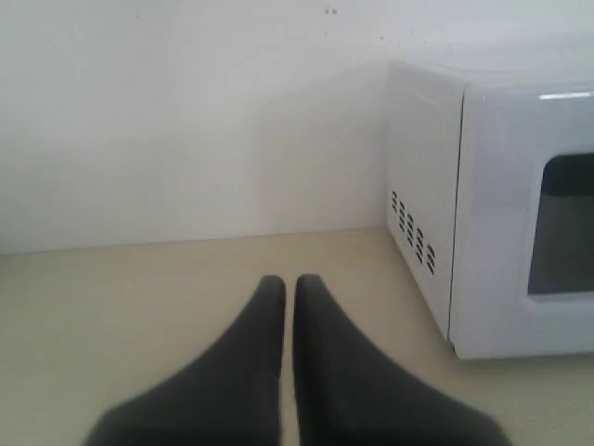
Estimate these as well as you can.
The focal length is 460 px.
Which one is deeper in the image, pixel (128, 223) or pixel (45, 334)? Format: JSON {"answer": "pixel (128, 223)"}
What's the distance from my viewpoint to pixel (63, 201) in inches? Format: JSON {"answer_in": 25.9}
which one closer to camera, pixel (240, 75) or pixel (231, 353)? Format: JSON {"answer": "pixel (231, 353)"}
Report the depth value at pixel (261, 111). (in inches) Format: JSON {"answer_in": 24.2}
How far from pixel (45, 334) is pixel (63, 201) in inches? Format: JSON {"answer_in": 8.2}
depth of pixel (190, 235)
(in inches) Format: JSON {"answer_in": 27.1}
